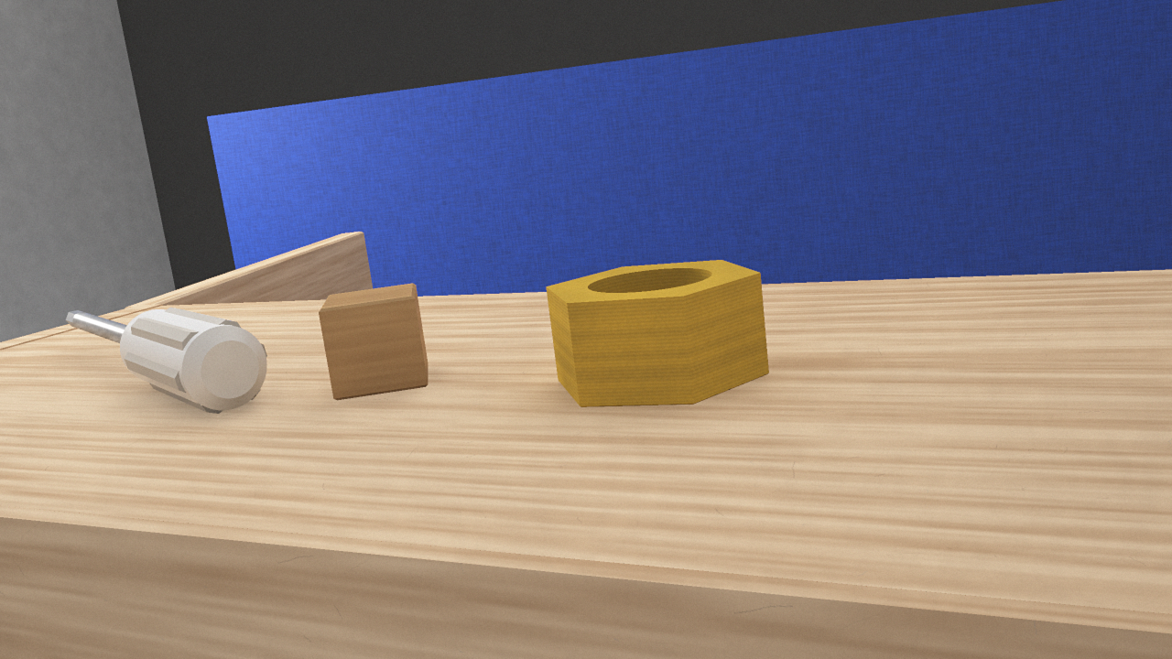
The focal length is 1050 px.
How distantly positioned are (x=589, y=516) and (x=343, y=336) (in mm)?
98

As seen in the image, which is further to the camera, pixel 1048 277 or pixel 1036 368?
pixel 1048 277

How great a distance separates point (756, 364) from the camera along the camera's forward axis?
0.668ft

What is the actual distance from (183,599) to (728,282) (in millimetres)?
108

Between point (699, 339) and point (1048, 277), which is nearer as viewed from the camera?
point (699, 339)

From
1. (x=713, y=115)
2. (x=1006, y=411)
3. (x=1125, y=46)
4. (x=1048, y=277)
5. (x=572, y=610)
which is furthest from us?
(x=713, y=115)

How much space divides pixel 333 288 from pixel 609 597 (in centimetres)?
47.7

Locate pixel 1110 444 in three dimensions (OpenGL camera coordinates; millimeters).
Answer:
(75, -16, -149)

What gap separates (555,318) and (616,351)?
2.2 cm

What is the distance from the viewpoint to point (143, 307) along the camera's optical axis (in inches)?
16.09

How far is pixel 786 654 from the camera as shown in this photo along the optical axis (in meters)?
0.12

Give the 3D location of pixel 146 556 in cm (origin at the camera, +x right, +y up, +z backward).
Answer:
(-6.8, -3.5, -16.3)

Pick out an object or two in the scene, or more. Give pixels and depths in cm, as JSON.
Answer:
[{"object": "cube", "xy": [374, 341], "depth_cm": 22.6}]

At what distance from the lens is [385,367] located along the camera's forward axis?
0.745ft

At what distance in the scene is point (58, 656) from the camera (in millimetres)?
179

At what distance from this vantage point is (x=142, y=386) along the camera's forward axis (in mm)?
266

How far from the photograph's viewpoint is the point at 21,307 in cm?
424.7

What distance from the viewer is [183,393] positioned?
0.742 ft
